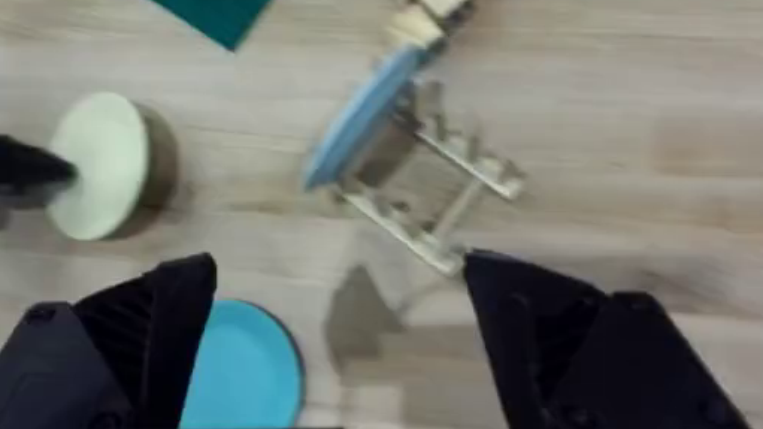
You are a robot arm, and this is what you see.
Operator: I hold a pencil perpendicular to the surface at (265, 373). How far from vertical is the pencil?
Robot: 4°
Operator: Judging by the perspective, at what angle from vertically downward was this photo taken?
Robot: 11°
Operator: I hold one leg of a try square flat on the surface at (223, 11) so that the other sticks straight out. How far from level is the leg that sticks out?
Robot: 88°
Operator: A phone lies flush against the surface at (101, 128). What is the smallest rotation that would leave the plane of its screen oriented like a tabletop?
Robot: 9°
